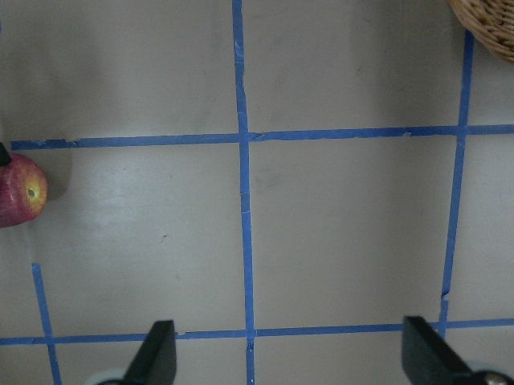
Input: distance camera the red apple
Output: approx. 35.7 cm
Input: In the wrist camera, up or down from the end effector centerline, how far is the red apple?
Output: 4.7 cm up
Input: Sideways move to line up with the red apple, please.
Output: 23.9 cm to the left
